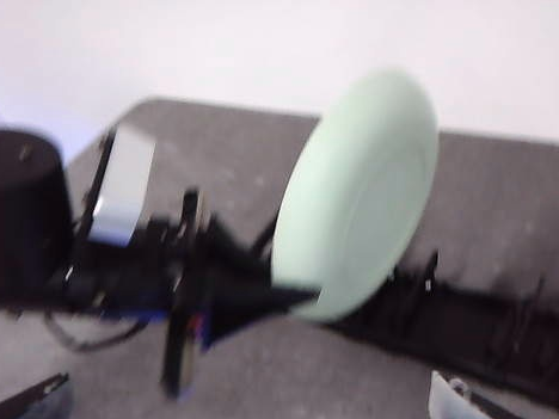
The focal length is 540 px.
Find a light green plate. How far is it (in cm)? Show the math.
Location: (357, 190)
Edge pixels: (304, 316), (407, 76)
Apparent size = √((407 - 304)² + (316 - 76)²) = 261 px
True size ≈ 19.8 cm
Distance = focal length × true size / apparent size = 540 × 19.8 / 261 = 41.0 cm
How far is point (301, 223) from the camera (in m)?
0.377
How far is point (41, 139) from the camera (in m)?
0.304
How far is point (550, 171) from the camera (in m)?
0.775
